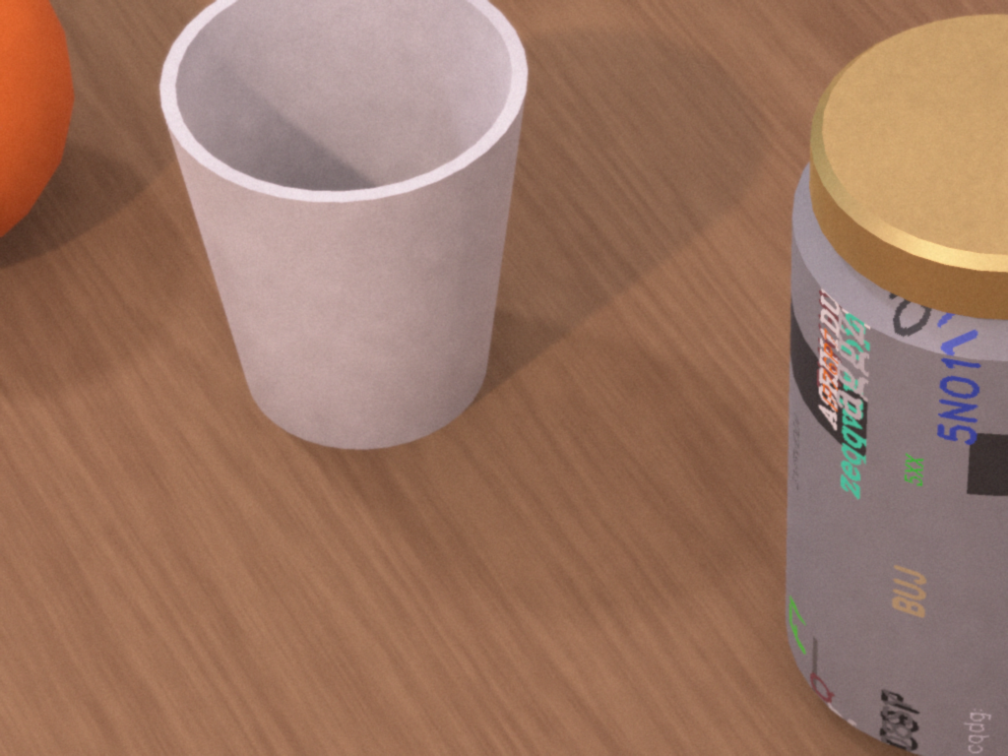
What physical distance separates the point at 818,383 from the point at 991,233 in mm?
52

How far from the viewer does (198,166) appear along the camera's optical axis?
0.824 meters

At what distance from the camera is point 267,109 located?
0.873 metres

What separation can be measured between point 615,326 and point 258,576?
0.099 metres

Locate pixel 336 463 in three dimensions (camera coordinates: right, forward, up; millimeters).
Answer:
(-34, 872, -17)

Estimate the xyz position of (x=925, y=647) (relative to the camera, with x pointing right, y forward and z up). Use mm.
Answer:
(77, 783, -49)

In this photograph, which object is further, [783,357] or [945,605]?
[783,357]

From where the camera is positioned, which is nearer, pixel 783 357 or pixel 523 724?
pixel 523 724

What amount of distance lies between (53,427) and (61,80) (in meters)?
0.073

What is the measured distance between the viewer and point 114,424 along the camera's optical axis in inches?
34.72

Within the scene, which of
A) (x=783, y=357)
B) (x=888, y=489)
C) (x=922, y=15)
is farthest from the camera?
(x=922, y=15)

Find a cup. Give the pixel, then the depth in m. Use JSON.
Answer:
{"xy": [354, 268], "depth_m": 0.828}

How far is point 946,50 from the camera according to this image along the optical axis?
756mm

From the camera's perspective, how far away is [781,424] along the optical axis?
875 millimetres

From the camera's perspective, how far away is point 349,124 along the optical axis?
882 mm

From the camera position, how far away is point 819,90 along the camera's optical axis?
0.948 metres

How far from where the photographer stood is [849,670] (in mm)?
800

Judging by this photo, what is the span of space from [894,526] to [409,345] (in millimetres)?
127
